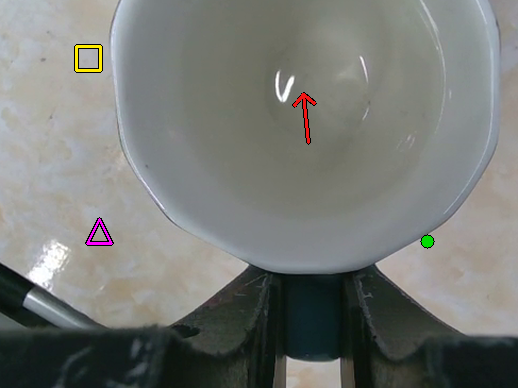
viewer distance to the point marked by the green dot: 0.229m
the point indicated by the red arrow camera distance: 0.131m
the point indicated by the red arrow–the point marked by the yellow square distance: 0.131m
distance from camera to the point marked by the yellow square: 0.221m
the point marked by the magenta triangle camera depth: 0.250m
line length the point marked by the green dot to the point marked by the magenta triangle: 0.168m
